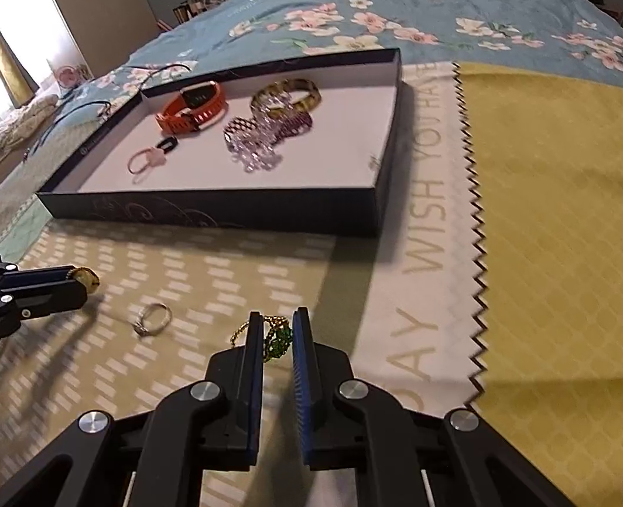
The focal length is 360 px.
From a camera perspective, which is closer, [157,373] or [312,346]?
[312,346]

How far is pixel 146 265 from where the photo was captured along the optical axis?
204 millimetres

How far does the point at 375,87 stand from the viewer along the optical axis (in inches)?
11.14

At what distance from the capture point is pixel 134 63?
3.322 ft

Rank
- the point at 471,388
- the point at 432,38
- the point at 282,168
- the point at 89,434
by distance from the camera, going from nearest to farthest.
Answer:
1. the point at 89,434
2. the point at 471,388
3. the point at 282,168
4. the point at 432,38

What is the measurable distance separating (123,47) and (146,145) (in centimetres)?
264.3

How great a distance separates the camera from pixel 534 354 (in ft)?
0.388

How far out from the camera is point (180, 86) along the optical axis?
1.134 feet

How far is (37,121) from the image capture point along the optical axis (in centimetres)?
164.3

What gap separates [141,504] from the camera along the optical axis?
4.5cm

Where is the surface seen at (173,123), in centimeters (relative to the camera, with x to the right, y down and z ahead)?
(-12.5, -11.9, 29.8)

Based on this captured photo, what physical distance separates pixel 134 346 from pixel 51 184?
21.5cm

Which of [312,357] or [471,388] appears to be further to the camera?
[471,388]

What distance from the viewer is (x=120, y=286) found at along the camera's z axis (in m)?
0.196

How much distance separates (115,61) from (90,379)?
9.117ft

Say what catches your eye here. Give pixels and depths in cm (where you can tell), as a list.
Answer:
- yellow cloth [595,239]
- silver ring [153,318]
- dark blue tray [215,210]: 19.6 cm
- pendant [90,278]: 18.7 cm

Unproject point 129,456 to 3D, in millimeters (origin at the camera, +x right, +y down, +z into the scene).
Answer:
(-40, 47, 64)

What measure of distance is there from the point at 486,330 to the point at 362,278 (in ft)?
0.201
